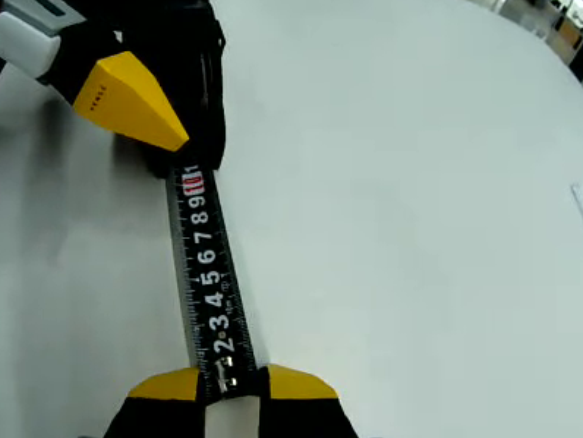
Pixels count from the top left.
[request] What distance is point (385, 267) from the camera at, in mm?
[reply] 161
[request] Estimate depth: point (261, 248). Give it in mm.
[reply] 153
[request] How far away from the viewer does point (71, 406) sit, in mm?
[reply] 100
